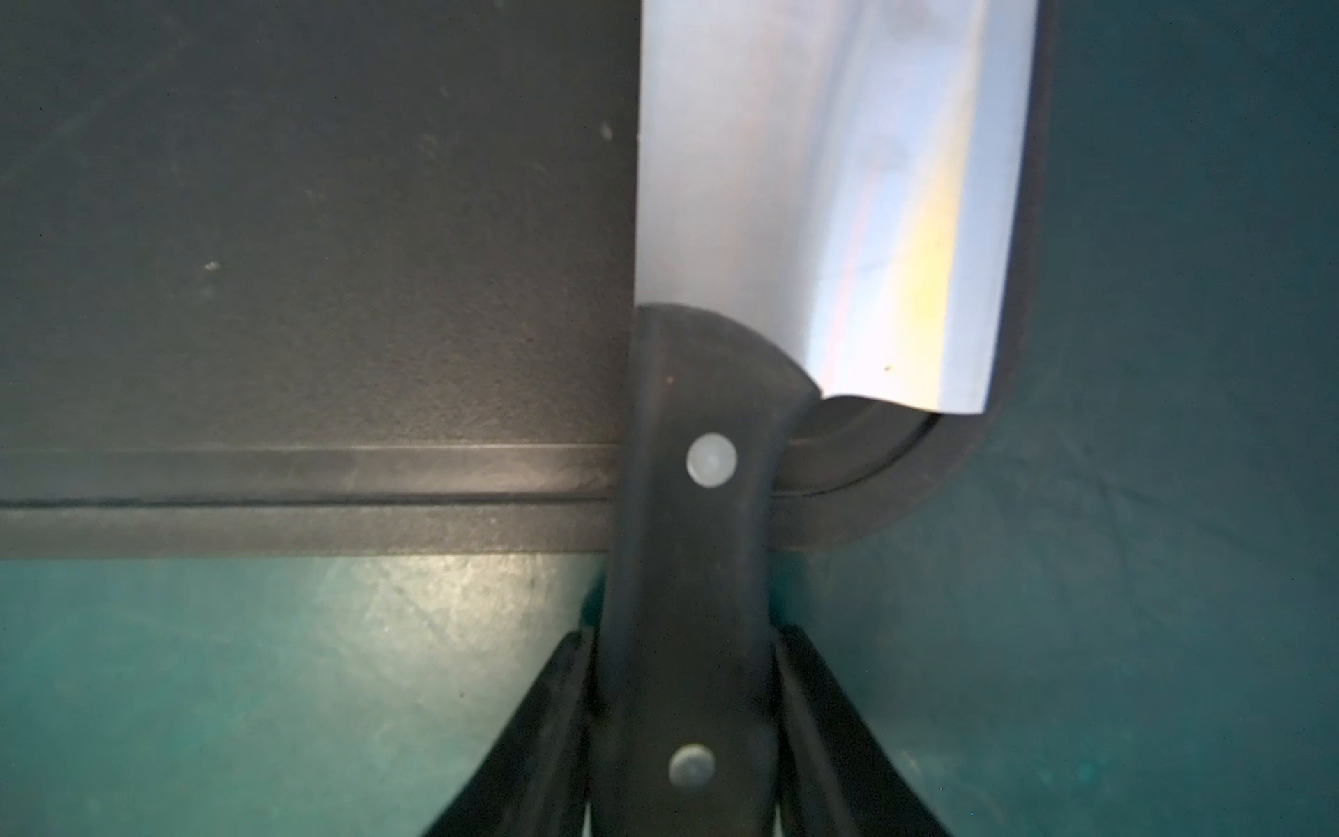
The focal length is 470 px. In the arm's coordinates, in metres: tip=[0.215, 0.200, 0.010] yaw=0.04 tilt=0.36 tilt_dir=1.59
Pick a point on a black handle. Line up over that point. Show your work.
Black handle: pixel (685, 672)
Where the gripper would land: (670, 672)
Error right in the picture ≈ 0.003 m
Error up in the picture ≈ 0.014 m
Picture right, in the arm's axes = (cos(yaw), sin(yaw)) = (cos(0.04), sin(0.04)) = (0.999, 0.040)
Picture up, in the arm's axes = (-sin(yaw), cos(yaw)) = (-0.040, 0.999)
Move = error right · picture right + error up · picture up = 0.003 · (0.999, 0.040) + 0.014 · (-0.040, 0.999) = (0.002, 0.014) m
Target = tip + move = (0.215, 0.200) + (0.002, 0.014) = (0.217, 0.214) m
Distance to move = √(0.002² + 0.014²) = 0.014 m
Lined up before the move (within 0.02 m)? 0.014 < 0.02, so yes
